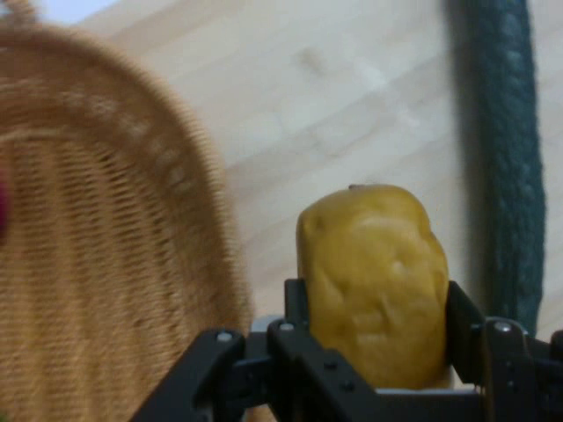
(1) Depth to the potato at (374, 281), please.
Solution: 6 in
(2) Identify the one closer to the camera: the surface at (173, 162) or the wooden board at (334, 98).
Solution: the surface at (173, 162)
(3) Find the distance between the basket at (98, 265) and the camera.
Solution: 13 in
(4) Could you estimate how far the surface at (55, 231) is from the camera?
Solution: 13 in
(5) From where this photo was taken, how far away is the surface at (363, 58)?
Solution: 14 in
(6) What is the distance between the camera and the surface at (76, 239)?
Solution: 13 in
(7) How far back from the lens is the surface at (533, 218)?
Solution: 13 in
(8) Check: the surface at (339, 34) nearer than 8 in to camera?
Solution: no
